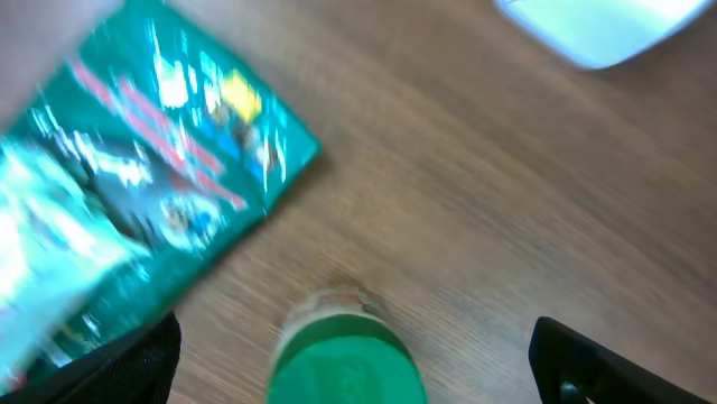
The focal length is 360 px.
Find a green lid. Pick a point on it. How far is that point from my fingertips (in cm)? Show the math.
Where the fingertips would meet: pixel (354, 334), depth ≈ 9.5 cm
Green lid: pixel (350, 369), depth ≈ 14.3 cm
Forward = object depth - fingertip depth = 14.3 - 9.5 = 4.8 cm
Right of the fingertips ≈ -0.2 cm
Down from the fingertips ≈ 3.2 cm
Total distance = sqrt(forward^2 + right^2 + down^2) = sqrt(4.8^2 + (-0.2)^2 + 3.2^2) = 5.8 cm
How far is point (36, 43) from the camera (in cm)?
20.8
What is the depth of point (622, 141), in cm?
24.6
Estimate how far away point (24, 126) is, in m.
0.19
